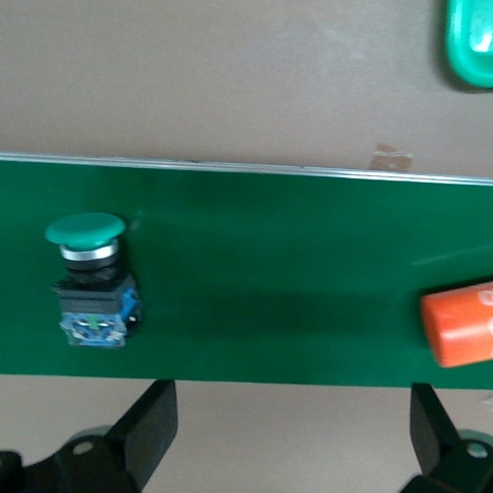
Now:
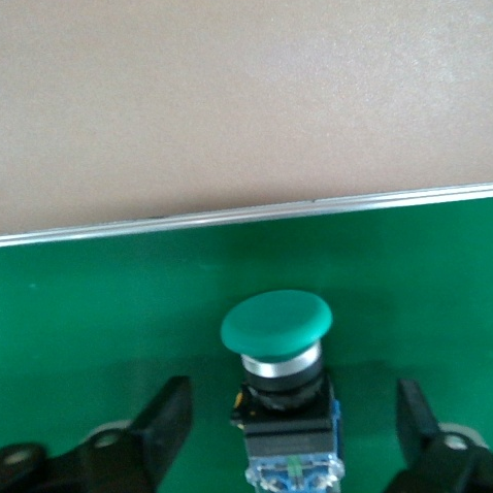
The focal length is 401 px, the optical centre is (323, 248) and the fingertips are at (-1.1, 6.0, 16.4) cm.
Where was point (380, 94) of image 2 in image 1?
[285, 94]
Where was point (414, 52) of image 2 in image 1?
[311, 69]
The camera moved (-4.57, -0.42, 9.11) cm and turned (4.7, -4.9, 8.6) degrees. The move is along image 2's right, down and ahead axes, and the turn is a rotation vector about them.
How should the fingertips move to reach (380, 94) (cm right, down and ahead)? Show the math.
Same point in image 1: (285, 94)
Lens distortion: small
Corrected for the turn = (285, 94) rotated by (-4.7, 4.9, -8.6) degrees = (300, 136)
Disparity in x = 300 - 380 = -80 px
Pixels from centre = 300 - 323 = -23 px
Depth = (focal length * move right - pixels from centre * move ahead) / disparity = (401 * (-4.57) - (-23) * 9.11) / (-80) = (-1832.57 - (-209.53)) / (-80) = -1623.04 / (-80) = 20.3 cm
Right of the camera = (x - centre x) * depth / focal length = (380 - 323) * 20.3 / 401 = 2.9 cm
Down from the camera = (y - centre y) * depth / focal length = (94 - 248) * 20.3 / 401 = -7.8 cm
From the fingertips = (right, down, depth) - fingertips = (2.9, -7.8, 20.3) - (-1.1, 6.0, 16.4) = (4.0, -13.8, 3.9) cm
If I closed now, would that point be between the fingertips? no
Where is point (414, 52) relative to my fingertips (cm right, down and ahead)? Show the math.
Same point in image 1: (311, 69)
Lens distortion: small
Corrected for the turn = (311, 69) rotated by (-4.7, 4.9, -8.6) degrees = (322, 108)
Disparity in x = 322 - 414 = -92 px
Pixels from centre = 322 - 323 = -1 px
Depth = (focal length * move right - pixels from centre * move ahead) / disparity = (401 * (-4.57) - (-1) * 9.11) / (-92) = (-1832.57 - (-9.11)) / (-92) = -1823.46 / (-92) = 19.8 cm
Right of the camera = (x - centre x) * depth / focal length = (414 - 323) * 19.8 / 401 = 4.5 cm
Down from the camera = (y - centre y) * depth / focal length = (52 - 248) * 19.8 / 401 = -9.7 cm
From the fingertips = (right, down, depth) - fingertips = (4.5, -9.7, 19.8) - (-1.1, 6.0, 16.4) = (5.6, -15.7, 3.4) cm
If I closed now, would that point be between the fingertips? no
